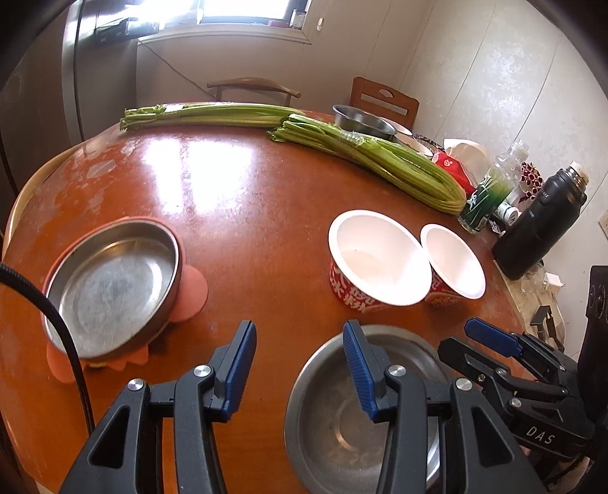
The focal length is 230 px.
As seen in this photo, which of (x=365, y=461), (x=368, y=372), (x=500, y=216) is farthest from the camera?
(x=500, y=216)

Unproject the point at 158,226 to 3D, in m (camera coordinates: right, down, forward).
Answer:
(-0.124, -0.034, 0.173)

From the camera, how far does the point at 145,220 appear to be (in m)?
0.177

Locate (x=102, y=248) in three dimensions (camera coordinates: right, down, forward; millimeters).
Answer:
(-194, -16, 164)

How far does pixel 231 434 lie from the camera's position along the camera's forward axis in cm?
13.1

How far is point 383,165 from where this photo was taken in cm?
37.4

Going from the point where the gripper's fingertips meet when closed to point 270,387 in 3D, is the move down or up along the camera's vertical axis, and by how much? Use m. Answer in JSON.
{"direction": "down", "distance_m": 0.059}

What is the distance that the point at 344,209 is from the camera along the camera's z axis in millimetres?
315

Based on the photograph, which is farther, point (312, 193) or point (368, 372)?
point (312, 193)

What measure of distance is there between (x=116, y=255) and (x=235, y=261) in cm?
12.3

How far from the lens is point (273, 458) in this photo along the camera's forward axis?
5.00 inches

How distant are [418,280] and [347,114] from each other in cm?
48.4

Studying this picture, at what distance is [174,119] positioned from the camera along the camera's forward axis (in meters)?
0.363

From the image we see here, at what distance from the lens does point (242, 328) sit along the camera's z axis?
0.108 metres

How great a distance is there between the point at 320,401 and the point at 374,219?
181mm

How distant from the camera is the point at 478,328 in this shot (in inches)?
6.04

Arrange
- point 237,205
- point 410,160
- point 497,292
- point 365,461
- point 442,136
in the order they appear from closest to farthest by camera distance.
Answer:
1. point 365,461
2. point 237,205
3. point 497,292
4. point 410,160
5. point 442,136

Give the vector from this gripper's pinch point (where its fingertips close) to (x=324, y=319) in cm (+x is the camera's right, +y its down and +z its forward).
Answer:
(2.1, 1.5, 7.8)

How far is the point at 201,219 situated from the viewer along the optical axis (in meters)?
0.243

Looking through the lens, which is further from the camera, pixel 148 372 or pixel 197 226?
pixel 197 226

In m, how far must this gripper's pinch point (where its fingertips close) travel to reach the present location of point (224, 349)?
0.051

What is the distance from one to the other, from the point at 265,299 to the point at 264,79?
1.202 m

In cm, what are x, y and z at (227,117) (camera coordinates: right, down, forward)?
(-15.3, -30.4, 39.3)

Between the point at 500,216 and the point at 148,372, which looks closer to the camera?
the point at 148,372

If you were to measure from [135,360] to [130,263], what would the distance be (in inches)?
3.60

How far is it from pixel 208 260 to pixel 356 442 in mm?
212

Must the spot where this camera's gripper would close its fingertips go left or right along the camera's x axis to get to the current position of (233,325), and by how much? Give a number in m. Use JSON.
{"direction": "left", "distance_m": 0.057}
